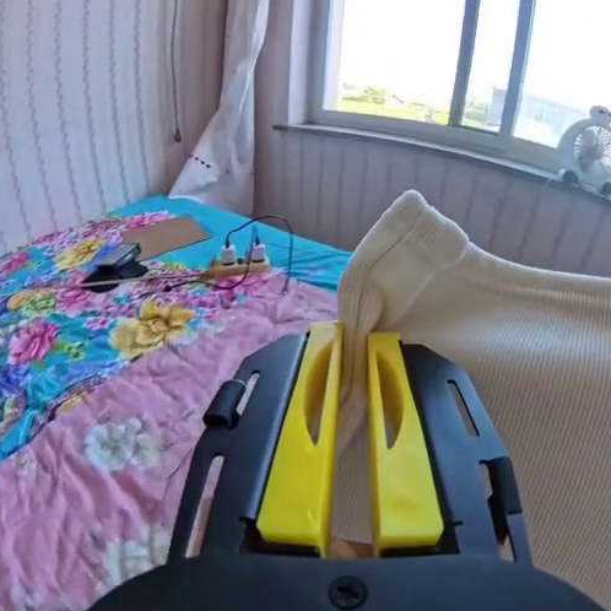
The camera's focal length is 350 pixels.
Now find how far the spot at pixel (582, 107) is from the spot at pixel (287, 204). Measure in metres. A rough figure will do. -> Roughly 1.6 m in a straight line.
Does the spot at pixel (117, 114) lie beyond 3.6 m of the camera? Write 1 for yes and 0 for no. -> 0
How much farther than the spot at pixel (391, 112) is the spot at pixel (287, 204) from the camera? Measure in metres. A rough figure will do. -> 0.4 m farther.
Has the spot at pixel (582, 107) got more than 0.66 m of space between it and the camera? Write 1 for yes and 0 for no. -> 1
